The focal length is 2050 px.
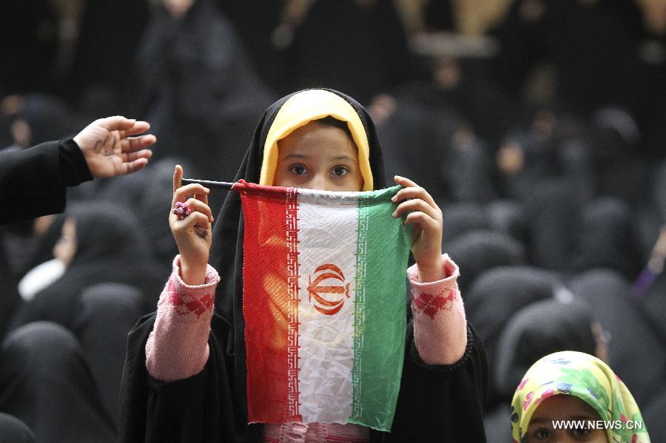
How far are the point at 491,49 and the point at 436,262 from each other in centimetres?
1586

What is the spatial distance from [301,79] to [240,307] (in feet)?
39.8

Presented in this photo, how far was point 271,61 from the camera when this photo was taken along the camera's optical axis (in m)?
17.2

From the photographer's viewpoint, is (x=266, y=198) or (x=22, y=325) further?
(x=22, y=325)

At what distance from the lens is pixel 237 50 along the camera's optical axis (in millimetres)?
15437

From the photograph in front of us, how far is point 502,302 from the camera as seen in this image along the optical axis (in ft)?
30.2

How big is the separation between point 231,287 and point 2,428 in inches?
46.6

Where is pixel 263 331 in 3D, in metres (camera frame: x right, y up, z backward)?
(-0.17, -0.27, -5.02)

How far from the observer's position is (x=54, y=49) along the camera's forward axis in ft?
60.2

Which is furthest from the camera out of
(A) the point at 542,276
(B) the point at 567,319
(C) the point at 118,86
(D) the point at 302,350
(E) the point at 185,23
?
(C) the point at 118,86

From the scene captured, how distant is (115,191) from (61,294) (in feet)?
12.3

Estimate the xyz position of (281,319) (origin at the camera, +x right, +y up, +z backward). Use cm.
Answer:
(-13, -24, -502)

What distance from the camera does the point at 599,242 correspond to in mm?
13445

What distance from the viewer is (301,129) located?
5223 millimetres

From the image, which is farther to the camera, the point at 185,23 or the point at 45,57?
the point at 45,57

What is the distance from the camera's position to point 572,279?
1224 cm

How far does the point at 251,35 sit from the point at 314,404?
12496mm

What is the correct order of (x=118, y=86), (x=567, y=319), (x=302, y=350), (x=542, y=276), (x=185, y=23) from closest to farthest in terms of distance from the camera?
(x=302, y=350)
(x=567, y=319)
(x=542, y=276)
(x=185, y=23)
(x=118, y=86)

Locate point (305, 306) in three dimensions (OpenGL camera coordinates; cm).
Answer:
(-7, -21, -503)

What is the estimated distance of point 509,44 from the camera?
20.2 meters

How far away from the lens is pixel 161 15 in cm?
1510

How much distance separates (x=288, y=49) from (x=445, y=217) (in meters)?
5.11
